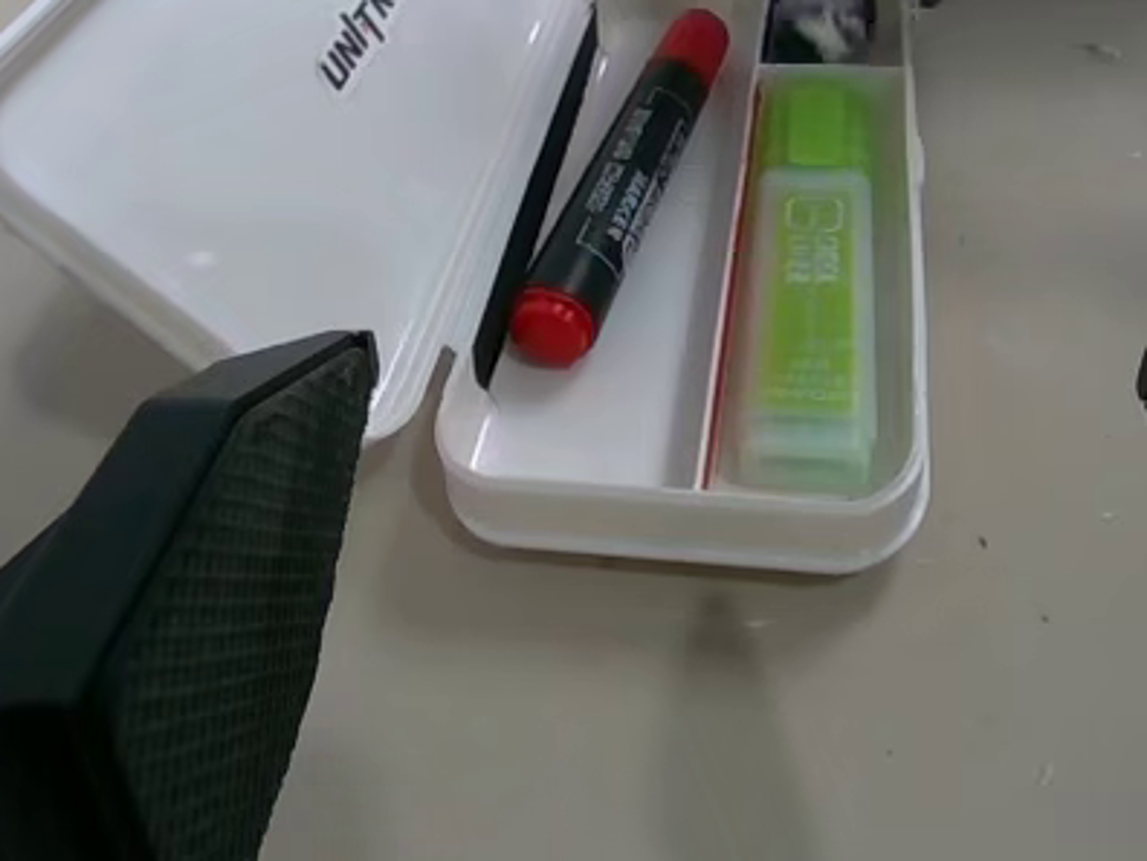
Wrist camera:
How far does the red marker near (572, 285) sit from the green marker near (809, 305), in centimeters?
4.6
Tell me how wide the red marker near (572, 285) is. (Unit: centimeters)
1.6
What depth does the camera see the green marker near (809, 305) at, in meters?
0.217
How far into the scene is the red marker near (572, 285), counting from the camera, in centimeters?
22.4
